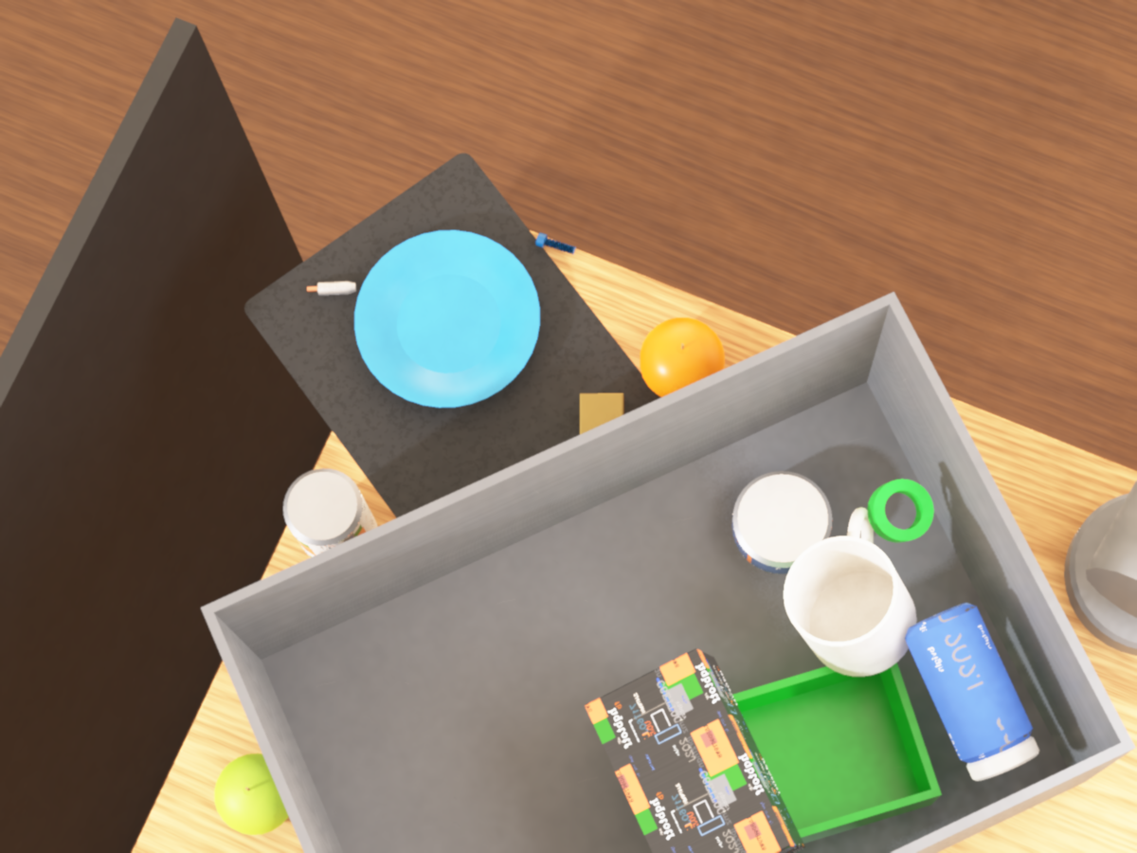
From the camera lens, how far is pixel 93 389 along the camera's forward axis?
2.10 m

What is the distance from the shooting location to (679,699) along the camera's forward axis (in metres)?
1.84

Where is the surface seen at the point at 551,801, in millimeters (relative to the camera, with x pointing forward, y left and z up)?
(1962, 14, -318)

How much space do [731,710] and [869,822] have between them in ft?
0.57

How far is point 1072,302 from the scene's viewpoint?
300.6 centimetres

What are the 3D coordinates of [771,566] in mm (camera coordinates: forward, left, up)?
(1978, -174, -119)

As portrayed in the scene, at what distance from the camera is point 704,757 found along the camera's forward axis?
1.83m

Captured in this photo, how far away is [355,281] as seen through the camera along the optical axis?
2097 mm

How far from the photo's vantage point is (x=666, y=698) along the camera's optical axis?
72.63 inches

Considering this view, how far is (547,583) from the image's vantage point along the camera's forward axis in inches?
79.23

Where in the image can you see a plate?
[447, 318]

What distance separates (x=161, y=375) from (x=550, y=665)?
1.767 ft

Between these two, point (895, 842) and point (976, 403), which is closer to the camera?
point (895, 842)

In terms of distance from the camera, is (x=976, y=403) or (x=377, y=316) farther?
(x=976, y=403)

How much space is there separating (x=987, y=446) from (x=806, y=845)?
384 millimetres

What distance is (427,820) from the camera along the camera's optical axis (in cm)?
196.2

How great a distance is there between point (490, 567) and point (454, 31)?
51.48 inches

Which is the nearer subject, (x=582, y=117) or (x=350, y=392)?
(x=350, y=392)
